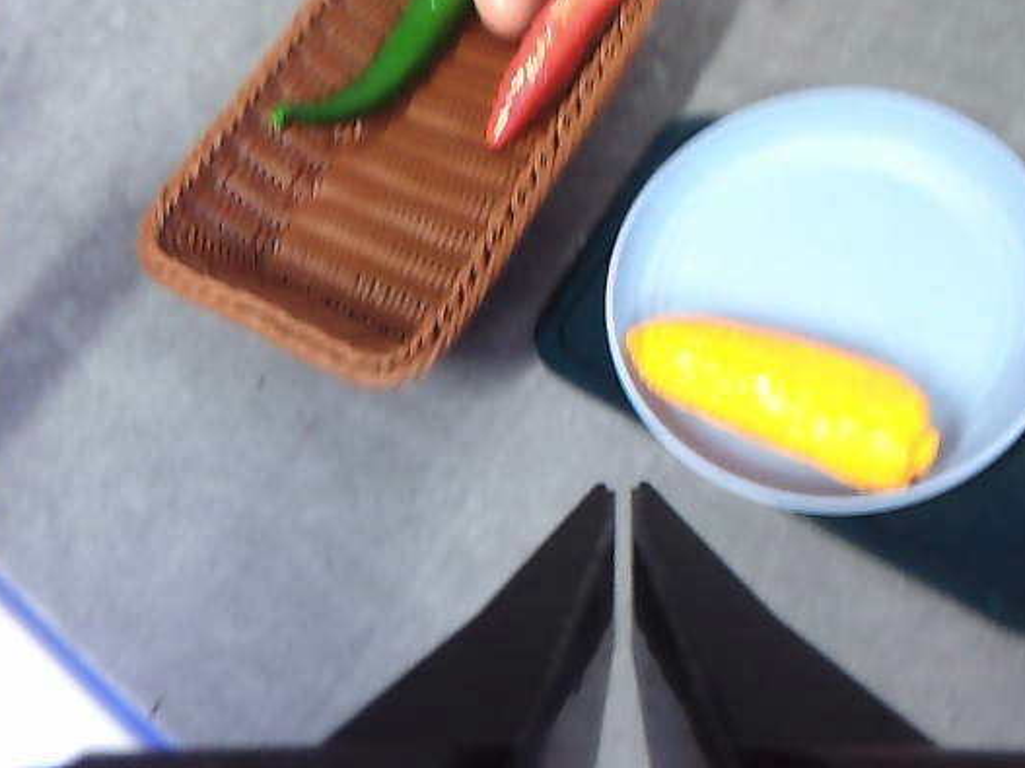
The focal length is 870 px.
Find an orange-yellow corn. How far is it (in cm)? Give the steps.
Position in the image: (784, 397)
Endpoints: (642, 322), (934, 457)
Span in the image = √((934 − 642)² + (457 − 322)²) = 322 px
Physical span ≈ 13.2 cm
Depth = focal length × physical span ÷ span in the image = 870 × 13.2 ÷ 322 = 35.7 cm
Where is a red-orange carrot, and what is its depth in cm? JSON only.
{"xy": [576, 8], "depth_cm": 45.5}
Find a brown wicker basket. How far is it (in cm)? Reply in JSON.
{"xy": [351, 253], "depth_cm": 48.2}
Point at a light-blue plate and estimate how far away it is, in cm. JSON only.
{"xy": [895, 205], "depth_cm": 42.2}
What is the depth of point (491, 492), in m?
0.41
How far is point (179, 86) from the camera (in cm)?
59.3
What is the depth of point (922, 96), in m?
0.46
